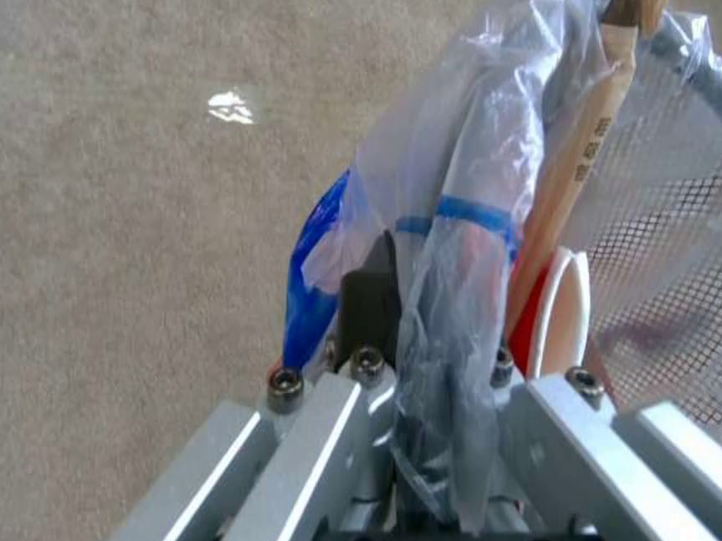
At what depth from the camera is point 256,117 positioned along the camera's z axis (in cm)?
51.6

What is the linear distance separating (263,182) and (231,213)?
0.166 feet

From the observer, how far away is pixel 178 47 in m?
0.487

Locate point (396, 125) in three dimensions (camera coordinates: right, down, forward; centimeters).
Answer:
(1.1, -3.2, 11.9)

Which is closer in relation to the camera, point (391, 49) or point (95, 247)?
point (95, 247)

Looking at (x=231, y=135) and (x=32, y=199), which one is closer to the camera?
(x=32, y=199)

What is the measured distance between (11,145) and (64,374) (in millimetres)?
173

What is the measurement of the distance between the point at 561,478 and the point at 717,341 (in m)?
0.158

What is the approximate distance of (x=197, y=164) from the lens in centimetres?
46.9

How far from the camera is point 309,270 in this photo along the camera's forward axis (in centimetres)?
15.7

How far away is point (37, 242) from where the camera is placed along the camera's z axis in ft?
1.262

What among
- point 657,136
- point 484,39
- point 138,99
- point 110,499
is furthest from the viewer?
point 138,99

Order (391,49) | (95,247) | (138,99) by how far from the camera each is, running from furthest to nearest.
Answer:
(391,49) → (138,99) → (95,247)

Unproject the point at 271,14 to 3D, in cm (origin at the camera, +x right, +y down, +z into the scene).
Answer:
(-12.2, -26.3, 55.8)

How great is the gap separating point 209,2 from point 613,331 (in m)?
0.529

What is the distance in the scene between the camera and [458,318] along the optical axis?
9.4 centimetres

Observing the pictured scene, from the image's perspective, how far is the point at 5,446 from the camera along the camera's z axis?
1.131ft

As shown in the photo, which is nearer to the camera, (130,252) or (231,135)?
(130,252)

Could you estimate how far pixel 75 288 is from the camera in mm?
390

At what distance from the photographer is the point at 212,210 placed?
1.527ft

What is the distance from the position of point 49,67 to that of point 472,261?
0.498 metres

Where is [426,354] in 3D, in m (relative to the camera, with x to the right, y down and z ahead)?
(0.016, 0.015, 0.097)

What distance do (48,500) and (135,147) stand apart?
0.863 ft
